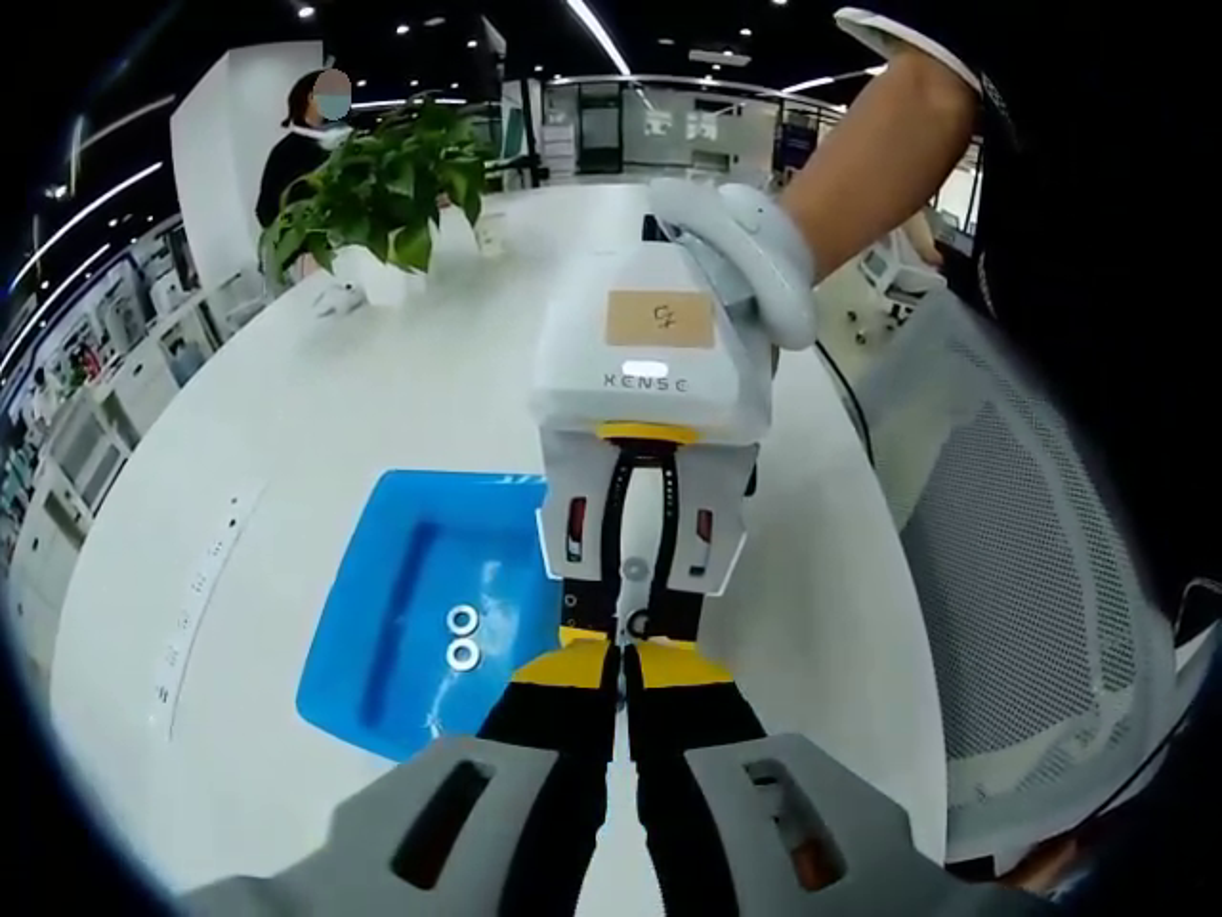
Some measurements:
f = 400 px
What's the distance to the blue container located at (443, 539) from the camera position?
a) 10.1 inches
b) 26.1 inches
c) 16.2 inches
a
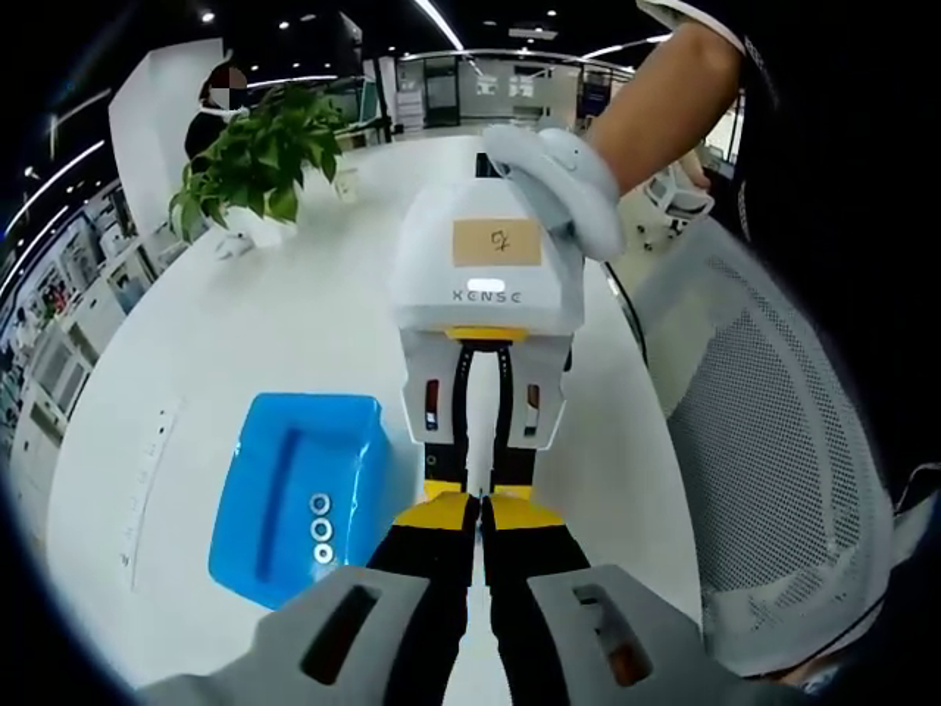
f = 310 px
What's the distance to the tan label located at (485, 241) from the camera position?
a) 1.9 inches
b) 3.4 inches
b
